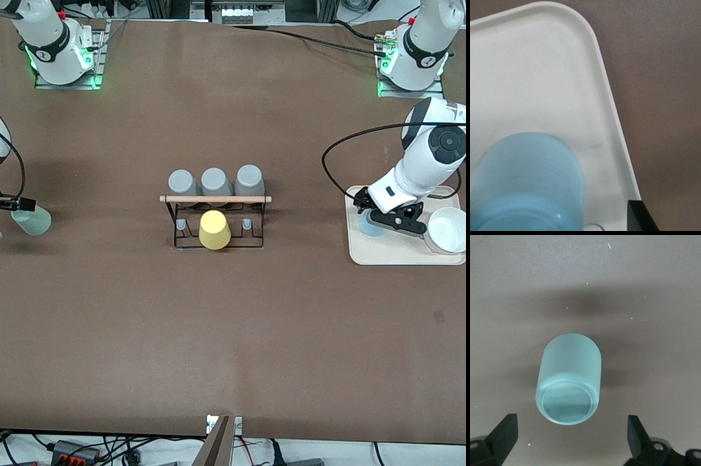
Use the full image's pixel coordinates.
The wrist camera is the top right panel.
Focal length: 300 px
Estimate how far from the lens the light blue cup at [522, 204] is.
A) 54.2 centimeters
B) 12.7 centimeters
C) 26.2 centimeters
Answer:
B
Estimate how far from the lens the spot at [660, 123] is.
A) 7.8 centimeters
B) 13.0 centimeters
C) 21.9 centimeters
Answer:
C
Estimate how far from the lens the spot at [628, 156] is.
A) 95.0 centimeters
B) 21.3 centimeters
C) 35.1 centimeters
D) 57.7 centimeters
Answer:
B
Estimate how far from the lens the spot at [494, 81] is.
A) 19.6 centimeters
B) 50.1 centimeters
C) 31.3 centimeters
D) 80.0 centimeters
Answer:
A
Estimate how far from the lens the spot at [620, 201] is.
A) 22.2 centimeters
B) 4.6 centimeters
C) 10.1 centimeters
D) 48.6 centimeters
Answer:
A
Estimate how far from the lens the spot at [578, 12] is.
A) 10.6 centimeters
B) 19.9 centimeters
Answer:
B
